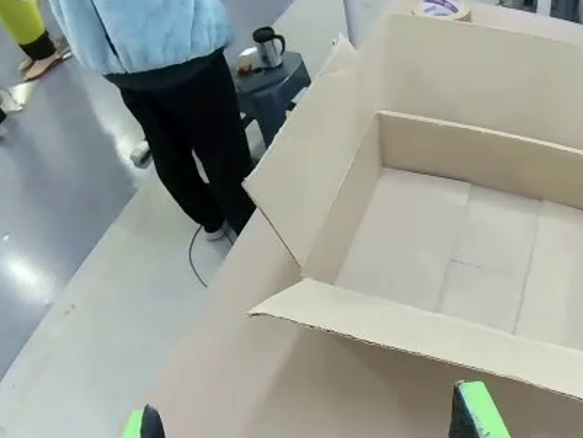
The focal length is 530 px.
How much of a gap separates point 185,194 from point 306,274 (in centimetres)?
113.7

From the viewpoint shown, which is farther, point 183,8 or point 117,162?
point 117,162

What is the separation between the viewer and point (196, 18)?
41.18 inches

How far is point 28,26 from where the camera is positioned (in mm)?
2609

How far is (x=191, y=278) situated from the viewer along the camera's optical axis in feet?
5.722

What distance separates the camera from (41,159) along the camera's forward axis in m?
2.326

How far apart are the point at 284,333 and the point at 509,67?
40.0 centimetres

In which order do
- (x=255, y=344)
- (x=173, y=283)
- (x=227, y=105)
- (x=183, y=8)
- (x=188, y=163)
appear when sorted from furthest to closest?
(x=173, y=283)
(x=188, y=163)
(x=227, y=105)
(x=183, y=8)
(x=255, y=344)

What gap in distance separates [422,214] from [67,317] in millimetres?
1479

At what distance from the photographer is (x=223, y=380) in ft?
1.860

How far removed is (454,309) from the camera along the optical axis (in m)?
0.571

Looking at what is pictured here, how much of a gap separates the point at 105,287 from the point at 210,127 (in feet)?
2.674

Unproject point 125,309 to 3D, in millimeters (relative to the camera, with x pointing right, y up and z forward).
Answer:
(-564, -303, 1713)

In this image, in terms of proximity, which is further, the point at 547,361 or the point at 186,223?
the point at 186,223

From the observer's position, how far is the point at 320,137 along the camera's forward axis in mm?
534

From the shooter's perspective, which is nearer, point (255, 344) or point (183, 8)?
point (255, 344)

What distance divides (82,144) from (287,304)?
218.5cm

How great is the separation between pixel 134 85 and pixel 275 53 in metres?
0.648

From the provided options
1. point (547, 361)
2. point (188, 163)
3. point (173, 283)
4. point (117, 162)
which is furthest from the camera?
point (117, 162)

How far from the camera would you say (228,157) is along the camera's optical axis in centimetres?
141.5

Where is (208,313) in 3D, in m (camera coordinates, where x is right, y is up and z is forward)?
(-0.100, -0.114, 0.624)

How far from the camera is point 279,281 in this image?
63.5 centimetres

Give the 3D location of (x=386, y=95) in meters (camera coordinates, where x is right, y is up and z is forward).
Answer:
(0.119, 0.156, 0.645)
